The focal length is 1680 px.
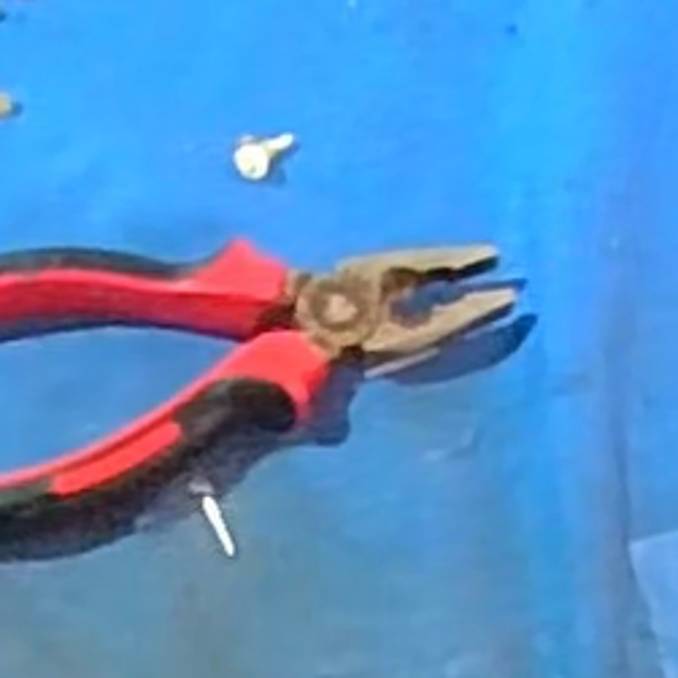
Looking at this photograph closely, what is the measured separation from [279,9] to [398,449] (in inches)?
6.08

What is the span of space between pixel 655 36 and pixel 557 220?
77 millimetres

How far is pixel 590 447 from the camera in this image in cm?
42.5

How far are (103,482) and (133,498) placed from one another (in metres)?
0.014

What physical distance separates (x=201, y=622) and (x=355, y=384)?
0.073 meters

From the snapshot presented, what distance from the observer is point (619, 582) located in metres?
0.411

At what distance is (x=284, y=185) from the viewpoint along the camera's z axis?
0.461 m

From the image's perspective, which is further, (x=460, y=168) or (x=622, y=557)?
(x=460, y=168)

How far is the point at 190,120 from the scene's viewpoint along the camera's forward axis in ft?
1.568

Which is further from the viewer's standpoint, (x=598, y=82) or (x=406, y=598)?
(x=598, y=82)

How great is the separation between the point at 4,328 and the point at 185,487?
65 millimetres

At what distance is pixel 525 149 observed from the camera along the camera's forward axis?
47.4 cm

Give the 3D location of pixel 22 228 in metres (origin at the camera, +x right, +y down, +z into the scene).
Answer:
(-0.086, -0.030, 0.451)

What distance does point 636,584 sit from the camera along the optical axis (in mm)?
413

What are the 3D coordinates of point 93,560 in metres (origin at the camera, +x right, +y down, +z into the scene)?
(-0.059, 0.053, 0.405)

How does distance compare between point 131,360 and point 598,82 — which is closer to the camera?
point 131,360

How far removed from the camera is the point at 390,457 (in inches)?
16.68

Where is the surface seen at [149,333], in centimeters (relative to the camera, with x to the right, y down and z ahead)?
(-4.9, -0.1, 43.7)

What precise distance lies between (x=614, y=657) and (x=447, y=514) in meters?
0.052

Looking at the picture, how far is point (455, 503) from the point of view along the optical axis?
0.418m

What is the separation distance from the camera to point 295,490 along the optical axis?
1.375ft
